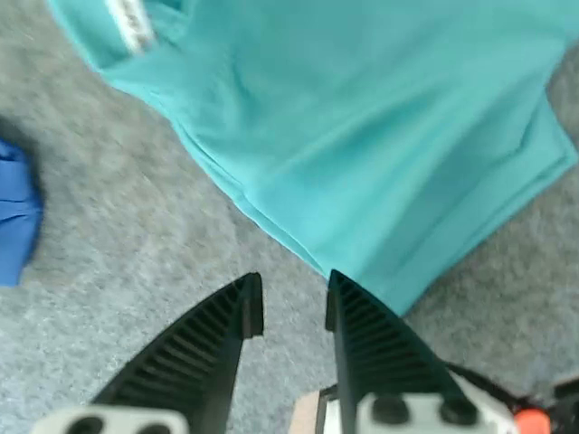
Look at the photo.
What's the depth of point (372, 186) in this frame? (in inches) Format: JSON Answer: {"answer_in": 7.3}
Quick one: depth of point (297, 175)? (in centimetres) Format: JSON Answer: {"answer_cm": 17.7}
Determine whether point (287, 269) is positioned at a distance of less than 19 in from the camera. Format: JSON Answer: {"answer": true}
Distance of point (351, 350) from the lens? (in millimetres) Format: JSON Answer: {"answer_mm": 96}
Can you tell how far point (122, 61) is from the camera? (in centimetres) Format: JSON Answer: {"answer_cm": 15.3}
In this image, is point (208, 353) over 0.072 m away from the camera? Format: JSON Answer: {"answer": true}
